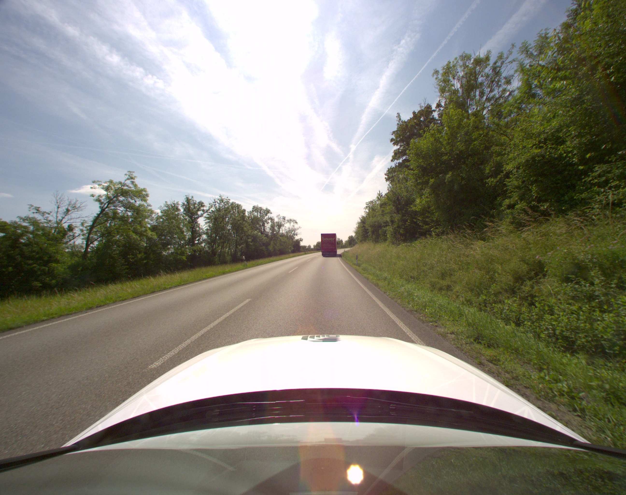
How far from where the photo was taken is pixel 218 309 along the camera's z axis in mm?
6046

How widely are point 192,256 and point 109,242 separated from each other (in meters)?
18.1

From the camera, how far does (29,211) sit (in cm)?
2849

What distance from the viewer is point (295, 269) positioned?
16.8 metres

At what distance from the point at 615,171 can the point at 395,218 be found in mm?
15094

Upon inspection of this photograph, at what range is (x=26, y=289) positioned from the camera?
59.4 ft

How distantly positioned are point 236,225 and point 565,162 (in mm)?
54340

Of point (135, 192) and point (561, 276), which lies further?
point (135, 192)

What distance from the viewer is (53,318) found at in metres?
5.69

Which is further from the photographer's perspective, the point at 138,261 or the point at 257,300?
the point at 138,261

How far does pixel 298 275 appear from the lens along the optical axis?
522 inches

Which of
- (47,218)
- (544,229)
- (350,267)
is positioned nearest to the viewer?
(544,229)

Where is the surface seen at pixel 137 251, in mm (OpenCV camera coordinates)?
(-21952, 699, 28527)

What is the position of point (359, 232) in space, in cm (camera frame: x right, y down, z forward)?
(906, -293, 4974)

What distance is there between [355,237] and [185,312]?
214ft

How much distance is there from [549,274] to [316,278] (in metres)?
8.66

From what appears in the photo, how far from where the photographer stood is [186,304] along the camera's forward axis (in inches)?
263

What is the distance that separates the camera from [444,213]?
458 inches

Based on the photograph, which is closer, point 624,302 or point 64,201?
point 624,302

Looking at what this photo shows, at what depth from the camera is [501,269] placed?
606 cm

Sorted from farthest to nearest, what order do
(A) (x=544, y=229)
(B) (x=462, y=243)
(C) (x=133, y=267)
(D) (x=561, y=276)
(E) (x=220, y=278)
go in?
(C) (x=133, y=267)
(E) (x=220, y=278)
(B) (x=462, y=243)
(A) (x=544, y=229)
(D) (x=561, y=276)

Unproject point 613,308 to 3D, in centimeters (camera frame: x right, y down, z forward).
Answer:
(434, 90, 343)

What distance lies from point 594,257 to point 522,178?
4.93 metres
